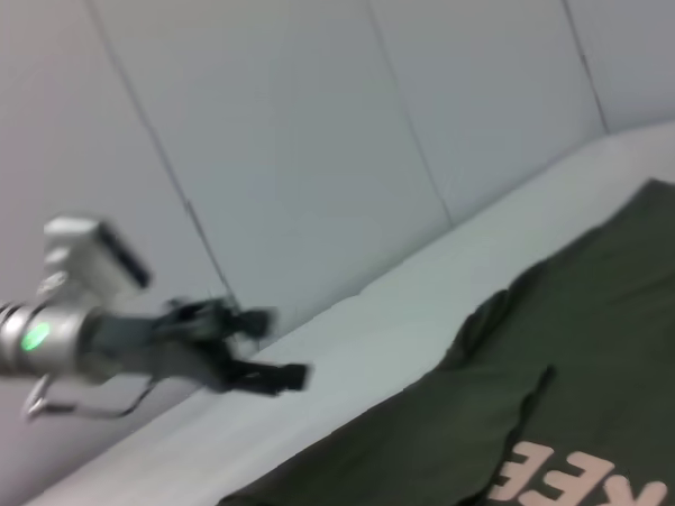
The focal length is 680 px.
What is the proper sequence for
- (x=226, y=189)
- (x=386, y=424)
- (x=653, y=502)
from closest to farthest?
1. (x=653, y=502)
2. (x=386, y=424)
3. (x=226, y=189)

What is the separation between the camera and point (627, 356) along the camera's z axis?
49.6 cm

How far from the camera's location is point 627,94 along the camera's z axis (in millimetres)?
1239

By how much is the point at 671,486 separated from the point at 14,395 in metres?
0.73

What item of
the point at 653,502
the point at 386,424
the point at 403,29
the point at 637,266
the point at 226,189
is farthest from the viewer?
the point at 403,29

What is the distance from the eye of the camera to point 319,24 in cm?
102.3

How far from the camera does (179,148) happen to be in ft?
3.04

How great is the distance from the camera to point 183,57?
3.036ft

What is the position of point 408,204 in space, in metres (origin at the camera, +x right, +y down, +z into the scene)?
(0.115, -0.079, 1.107)

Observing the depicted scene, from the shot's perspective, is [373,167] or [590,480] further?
[373,167]

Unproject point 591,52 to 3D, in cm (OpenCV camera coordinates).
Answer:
(46.5, -36.9, 126.2)

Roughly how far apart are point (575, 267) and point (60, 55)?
660 mm

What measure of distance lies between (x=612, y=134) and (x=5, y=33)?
103.3 centimetres

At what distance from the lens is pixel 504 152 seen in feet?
3.96

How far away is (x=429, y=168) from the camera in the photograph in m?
1.13

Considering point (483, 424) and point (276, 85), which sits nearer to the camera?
point (483, 424)

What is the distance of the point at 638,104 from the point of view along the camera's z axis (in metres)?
1.23

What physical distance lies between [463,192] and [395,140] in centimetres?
15.9

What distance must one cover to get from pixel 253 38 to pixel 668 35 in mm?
675

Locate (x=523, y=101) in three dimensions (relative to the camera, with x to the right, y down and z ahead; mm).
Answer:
(334, -272, 1226)

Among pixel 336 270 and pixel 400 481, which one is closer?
pixel 400 481

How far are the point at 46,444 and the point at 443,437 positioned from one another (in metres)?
0.56

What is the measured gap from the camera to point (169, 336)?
0.46 m
